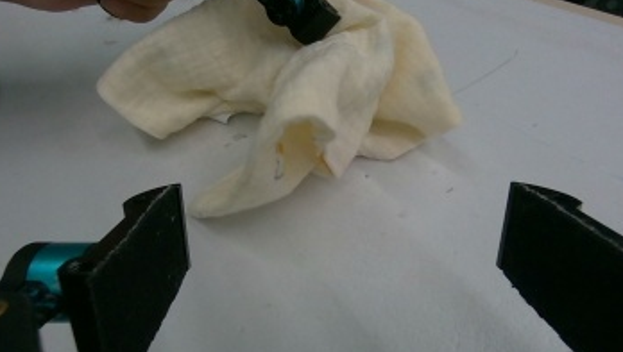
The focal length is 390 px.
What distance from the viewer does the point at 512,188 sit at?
9.6 cm

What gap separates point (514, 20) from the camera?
1.185 ft

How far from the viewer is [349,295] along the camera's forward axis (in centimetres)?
16.2

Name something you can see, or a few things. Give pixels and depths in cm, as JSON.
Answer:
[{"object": "cloth", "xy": [308, 90], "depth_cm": 16.5}]

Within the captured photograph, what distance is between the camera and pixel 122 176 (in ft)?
0.71

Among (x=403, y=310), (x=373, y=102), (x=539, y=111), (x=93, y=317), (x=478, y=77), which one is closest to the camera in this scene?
(x=93, y=317)

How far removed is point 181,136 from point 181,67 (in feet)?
0.14

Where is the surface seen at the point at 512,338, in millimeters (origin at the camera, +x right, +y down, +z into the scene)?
(77, 63, 148)

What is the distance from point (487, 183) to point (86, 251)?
0.643 feet

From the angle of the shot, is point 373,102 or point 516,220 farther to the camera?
point 373,102

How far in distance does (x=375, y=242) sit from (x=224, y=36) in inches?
5.66

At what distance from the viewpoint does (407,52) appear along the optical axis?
0.21 m

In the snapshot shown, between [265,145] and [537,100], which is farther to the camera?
[537,100]

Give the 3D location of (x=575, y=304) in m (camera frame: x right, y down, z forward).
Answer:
(0.053, 0.026, 0.078)

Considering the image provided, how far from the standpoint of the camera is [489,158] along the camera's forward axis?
225mm

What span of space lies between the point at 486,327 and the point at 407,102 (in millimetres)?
119

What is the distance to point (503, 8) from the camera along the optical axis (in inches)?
15.11

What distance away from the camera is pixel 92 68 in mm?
306
